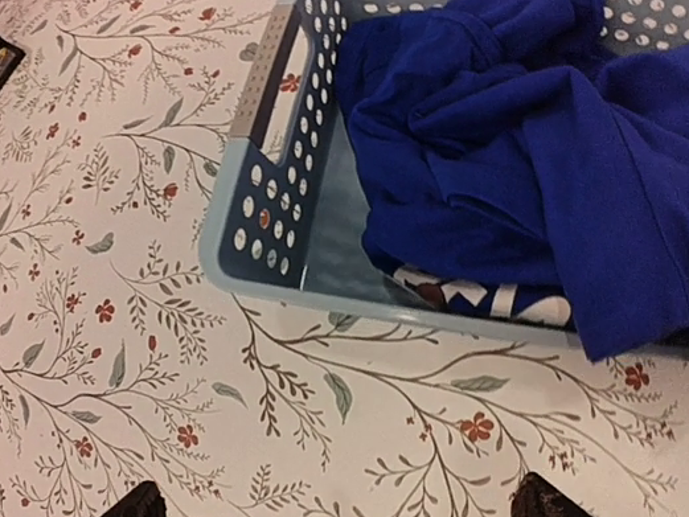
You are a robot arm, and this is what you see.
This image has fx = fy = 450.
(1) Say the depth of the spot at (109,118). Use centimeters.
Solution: The spot at (109,118) sits about 32.6 cm away.
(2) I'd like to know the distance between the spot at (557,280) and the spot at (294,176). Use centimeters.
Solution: About 14.1 cm, straight-line.
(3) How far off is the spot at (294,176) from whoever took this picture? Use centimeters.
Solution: Looks like 22.6 cm.
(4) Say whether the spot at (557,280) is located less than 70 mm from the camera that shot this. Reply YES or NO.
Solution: NO
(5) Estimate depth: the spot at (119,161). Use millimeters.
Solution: It's roughly 308 mm from the lens.
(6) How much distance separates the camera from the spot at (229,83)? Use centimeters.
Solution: Roughly 30.3 cm from the viewpoint.
